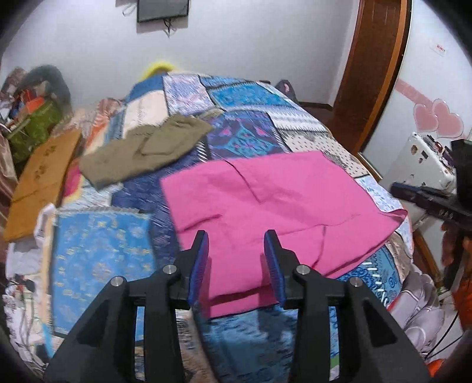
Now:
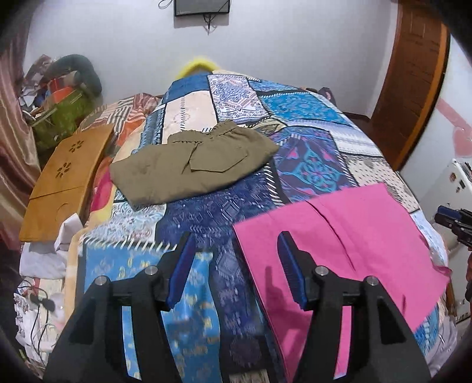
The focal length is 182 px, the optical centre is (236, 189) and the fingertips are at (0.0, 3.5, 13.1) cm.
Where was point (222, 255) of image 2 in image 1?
[158, 209]
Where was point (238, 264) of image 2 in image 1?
[168, 214]
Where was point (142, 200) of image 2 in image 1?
[102, 181]
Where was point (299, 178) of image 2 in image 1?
[230, 150]
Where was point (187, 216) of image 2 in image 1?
[137, 188]
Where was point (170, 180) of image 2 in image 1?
[125, 164]
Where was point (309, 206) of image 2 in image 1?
[222, 162]
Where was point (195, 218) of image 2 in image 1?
[141, 187]
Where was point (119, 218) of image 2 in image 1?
[85, 196]
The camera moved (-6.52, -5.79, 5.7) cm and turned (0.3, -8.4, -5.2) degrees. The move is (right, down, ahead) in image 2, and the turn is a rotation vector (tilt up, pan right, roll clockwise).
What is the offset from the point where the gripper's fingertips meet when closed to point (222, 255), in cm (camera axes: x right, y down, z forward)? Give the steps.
Same point in image 1: (158, 209)
Lens distortion: small
Without the rotation = (158, 209) rotated by (-0.3, 8.4, 5.2) degrees = (186, 203)
Disparity in y = 203 − 255 = -52 px
Pixels from centre = 203 − 189 = 14 px
Depth = (focal length × move down − pixels from centre × move ahead) / disparity = (182 × (-5.79) − 14 × 5.7) / (-52) = (-1053.78 − 79.8) / (-52) = -1133.58 / (-52) = 21.8 cm
Right of the camera ≈ -1.7 cm
Down from the camera ≈ 8.2 cm
From the fingertips = (right, down, depth) − fingertips = (-1.7, 8.2, 21.8) − (0.0, 3.5, 13.1) = (-1.7, 4.7, 8.7) cm
Between the fingers? no
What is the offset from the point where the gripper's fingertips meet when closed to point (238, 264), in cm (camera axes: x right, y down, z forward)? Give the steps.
Same point in image 1: (168, 214)
Lens distortion: small
Without the rotation = (168, 214) rotated by (-0.3, 8.4, 5.2) degrees = (195, 209)
Disparity in y = 209 − 264 = -55 px
Pixels from centre = 209 − 189 = 20 px
Depth = (focal length × move down − pixels from centre × move ahead) / disparity = (182 × (-5.79) − 20 × 5.7) / (-55) = (-1053.78 − 114) / (-55) = -1167.78 / (-55) = 21.2 cm
Right of the camera ≈ 0.2 cm
Down from the camera ≈ 9.2 cm
From the fingertips = (right, down, depth) − fingertips = (0.2, 9.2, 21.2) − (0.0, 3.5, 13.1) = (0.2, 5.7, 8.1) cm
Between the fingers? no
